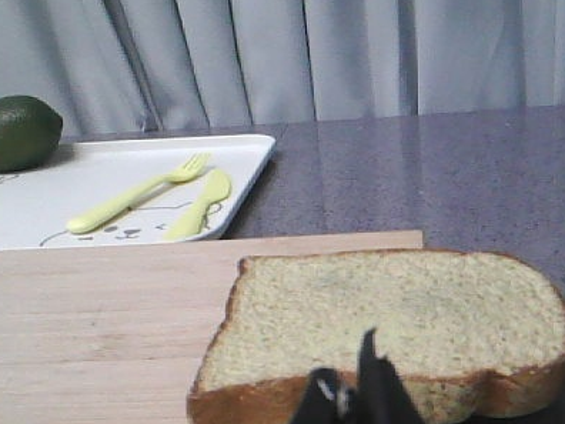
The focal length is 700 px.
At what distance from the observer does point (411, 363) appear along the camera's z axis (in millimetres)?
242

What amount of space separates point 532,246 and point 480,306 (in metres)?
0.147

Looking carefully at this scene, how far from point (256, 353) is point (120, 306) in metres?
0.117

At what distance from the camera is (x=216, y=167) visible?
618 mm

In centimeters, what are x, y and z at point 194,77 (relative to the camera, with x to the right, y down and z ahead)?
(-9.4, -14.5, 77.8)

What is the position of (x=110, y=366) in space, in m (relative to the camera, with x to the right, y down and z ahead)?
(-0.072, 0.065, 0.302)

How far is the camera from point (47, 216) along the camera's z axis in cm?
54.3

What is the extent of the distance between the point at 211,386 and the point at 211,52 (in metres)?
0.565

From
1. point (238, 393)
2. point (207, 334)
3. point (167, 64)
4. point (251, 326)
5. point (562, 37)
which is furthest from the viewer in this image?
point (167, 64)

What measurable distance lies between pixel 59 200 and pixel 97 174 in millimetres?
66

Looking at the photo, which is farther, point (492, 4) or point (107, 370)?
point (492, 4)

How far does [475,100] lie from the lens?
74.0cm

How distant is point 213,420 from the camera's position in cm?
24.4

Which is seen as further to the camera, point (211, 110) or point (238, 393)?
point (211, 110)

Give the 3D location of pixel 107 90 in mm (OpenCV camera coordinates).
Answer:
(-192, -134, 803)

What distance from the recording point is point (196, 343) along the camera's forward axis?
311mm

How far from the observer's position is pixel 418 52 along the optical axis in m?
0.731

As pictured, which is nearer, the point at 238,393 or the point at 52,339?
the point at 238,393

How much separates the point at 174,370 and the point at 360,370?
0.201m

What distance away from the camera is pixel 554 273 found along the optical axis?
1.212 feet

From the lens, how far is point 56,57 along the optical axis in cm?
80.1

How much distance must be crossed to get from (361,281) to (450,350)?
2.63 inches

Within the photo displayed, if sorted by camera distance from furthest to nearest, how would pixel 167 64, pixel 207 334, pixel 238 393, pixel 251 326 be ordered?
pixel 167 64, pixel 207 334, pixel 251 326, pixel 238 393
